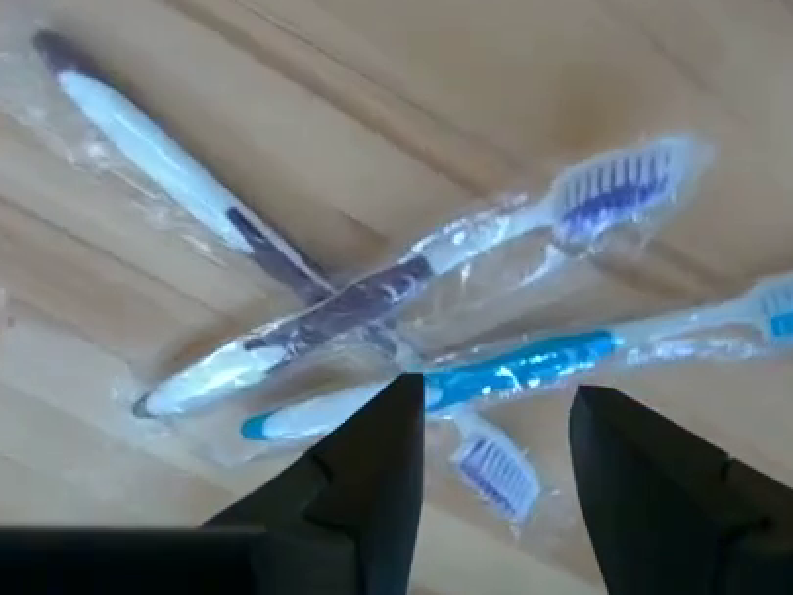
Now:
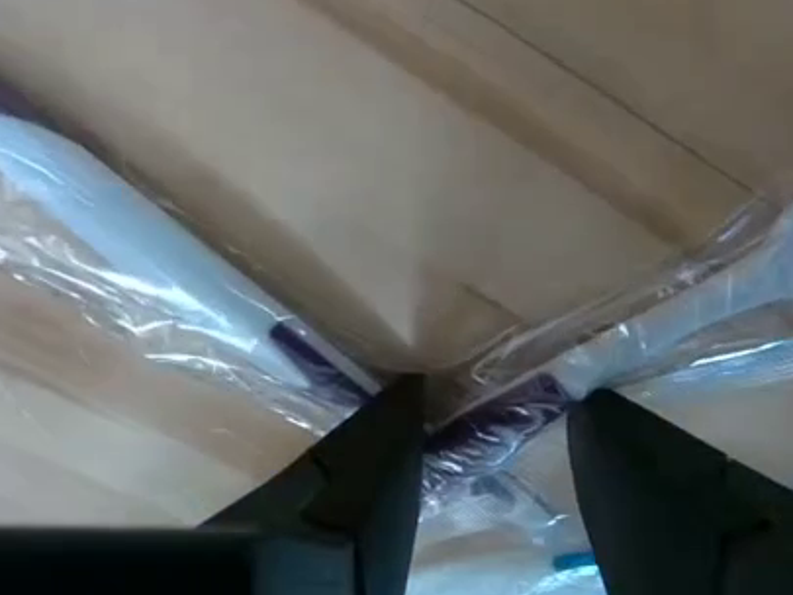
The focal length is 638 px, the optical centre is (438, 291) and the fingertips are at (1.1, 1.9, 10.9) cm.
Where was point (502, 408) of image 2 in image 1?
[382, 281]
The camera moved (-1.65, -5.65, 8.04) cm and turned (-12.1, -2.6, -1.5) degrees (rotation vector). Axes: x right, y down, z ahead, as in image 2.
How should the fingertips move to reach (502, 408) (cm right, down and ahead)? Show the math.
Match in image 1: (382, 281)
Lens distortion: small
Corrected for the turn = (382, 281) rotated by (12.1, 2.6, 1.5) degrees = (412, 143)
Shift in y = 143 - 408 = -265 px
Pixels from centre = 143 - 291 = -148 px
Depth = (focal length * move down - pixels from centre * move ahead) / shift = (638 * (-5.65) - (-148) * 8.04) / (-265) = (-3604.7 - (-1189.92)) / (-265) = -2414.78 / (-265) = 9.1 cm
Right of the camera = (x - centre x) * depth / focal length = (502 - 438) * 9.1 / 638 = 0.9 cm
Down from the camera = (y - centre y) * depth / focal length = (408 - 291) * 9.1 / 638 = 1.7 cm
Offset = (right, down, depth) - fingertips = (0.9, 1.7, 9.1) - (1.1, 1.9, 10.9) = (-0.2, -0.2, -1.8) cm
Between the fingers? yes
